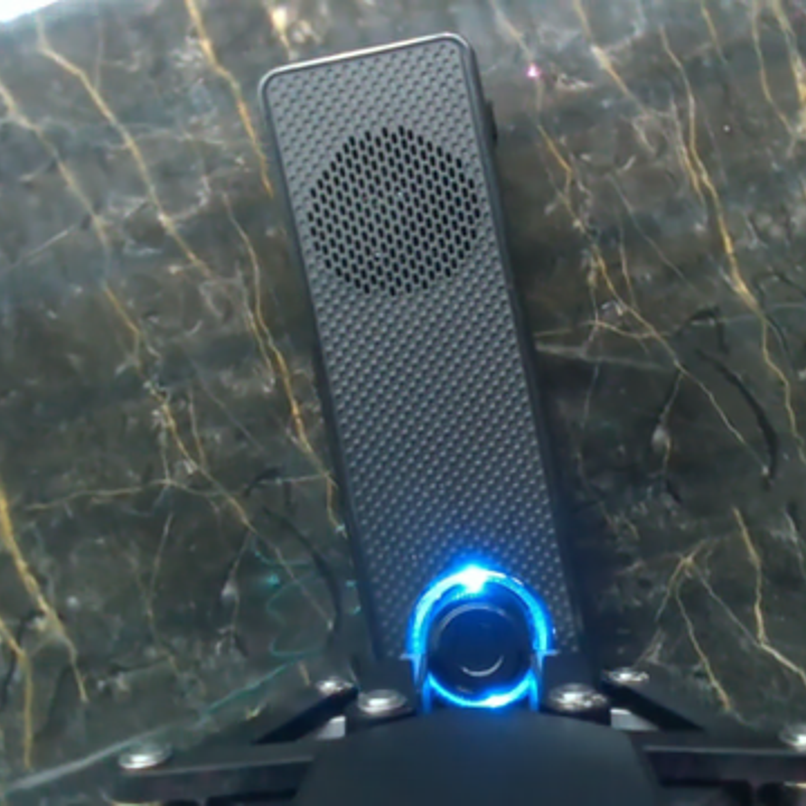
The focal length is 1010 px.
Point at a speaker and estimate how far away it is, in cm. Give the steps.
Pixel: (377, 113)
Endpoints: (364, 52), (468, 566)
Apparent size = sqrt((468 - 364)**2 + (566 - 52)**2) = 524 px
True size ~ 12.0 cm
Depth = focal length * true size / apparent size = 1010 * 12.0 / 524 = 23.1 cm
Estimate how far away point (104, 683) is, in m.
0.327
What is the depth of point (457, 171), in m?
0.229
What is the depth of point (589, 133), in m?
0.317
